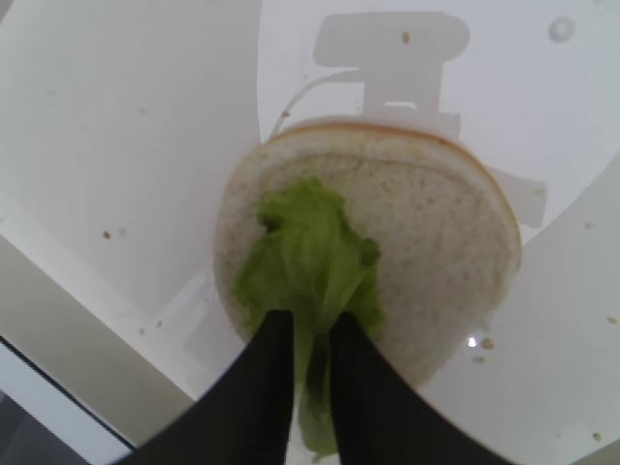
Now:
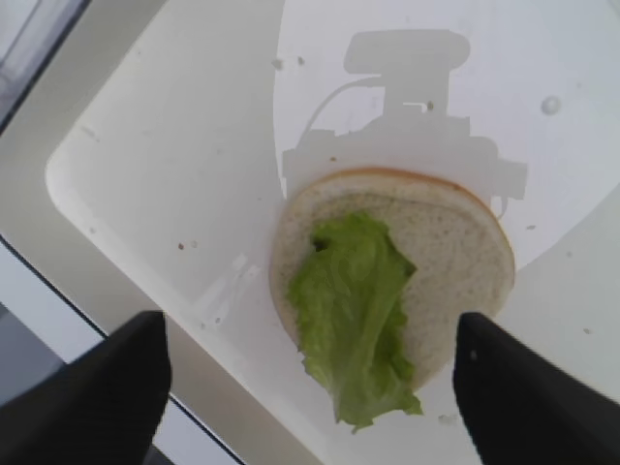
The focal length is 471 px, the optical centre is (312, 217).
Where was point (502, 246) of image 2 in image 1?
[503, 216]
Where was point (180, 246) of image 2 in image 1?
[106, 235]
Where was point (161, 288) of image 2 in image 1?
[87, 288]
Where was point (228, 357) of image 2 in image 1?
[175, 369]
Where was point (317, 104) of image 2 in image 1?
[260, 42]
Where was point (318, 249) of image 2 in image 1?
[269, 230]
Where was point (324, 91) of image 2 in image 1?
[268, 24]
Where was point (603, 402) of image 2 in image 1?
on the gripper
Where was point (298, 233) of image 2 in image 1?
[244, 211]
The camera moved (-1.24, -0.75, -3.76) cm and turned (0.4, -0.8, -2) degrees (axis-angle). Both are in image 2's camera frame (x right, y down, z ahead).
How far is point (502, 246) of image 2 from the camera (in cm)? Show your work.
In image 1: (503, 216)
Lens distortion: small
With the camera's turn undone = (503, 216) rotated by (-0.4, 0.8, 2) degrees = (511, 226)
Parallax in y = 226 - 246 = -20 px
Pixels from centre = 226 - 217 = 9 px
Depth = (focal length * move down - pixels from centre * move ahead) / parallax = (471 * (-0.75) - 9 * (-3.76)) / (-20) = (-353.25 - (-33.84)) / (-20) = -319.41 / (-20) = 16.0 cm
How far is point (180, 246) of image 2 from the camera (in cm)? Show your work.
In image 1: (106, 235)
Lens distortion: small
With the camera's turn undone = (106, 235) rotated by (-0.4, 0.8, 2) degrees = (113, 231)
Parallax in x = 113 - 180 = -67 px
Pixels from centre = 113 - 312 = -199 px
Depth = (focal length * move right - pixels from centre * move ahead) / parallax = (471 * (-1.24) - (-199) * (-3.76)) / (-67) = (-584.04 - 748.24) / (-67) = -1332.28 / (-67) = 19.9 cm
